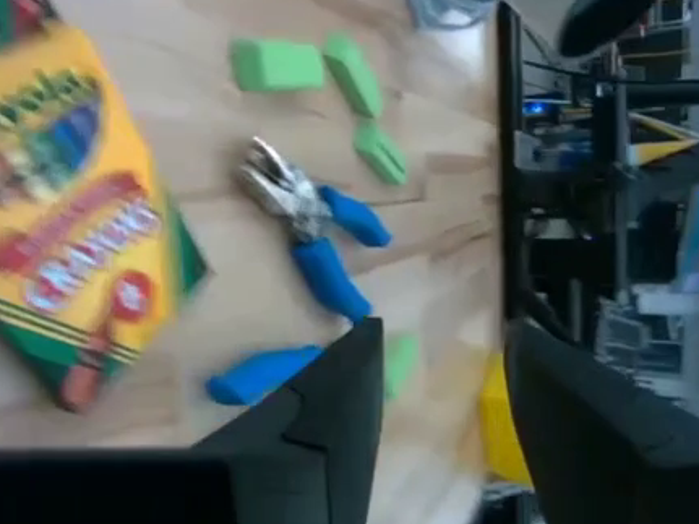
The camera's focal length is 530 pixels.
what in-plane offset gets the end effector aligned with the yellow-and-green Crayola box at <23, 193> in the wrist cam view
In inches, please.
Left by 4.5 inches, up by 0.8 inches.
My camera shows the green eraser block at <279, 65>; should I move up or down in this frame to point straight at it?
Up.
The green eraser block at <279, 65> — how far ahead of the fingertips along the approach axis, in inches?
6.5 inches.
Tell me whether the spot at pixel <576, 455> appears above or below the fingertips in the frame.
Below.
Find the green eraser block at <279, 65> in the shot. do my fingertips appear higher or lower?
Lower.
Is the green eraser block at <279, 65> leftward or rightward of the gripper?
Left.
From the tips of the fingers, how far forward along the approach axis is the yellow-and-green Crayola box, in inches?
1.7 inches.
